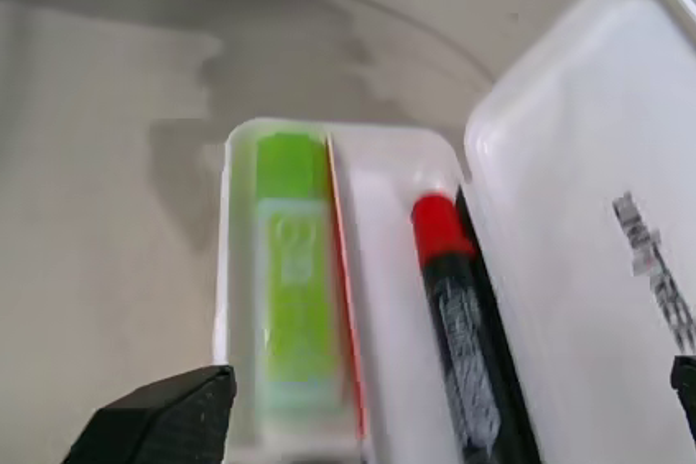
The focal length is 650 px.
Can I get the width of the lime-green marker? In centimetres, please.
around 2.3 cm
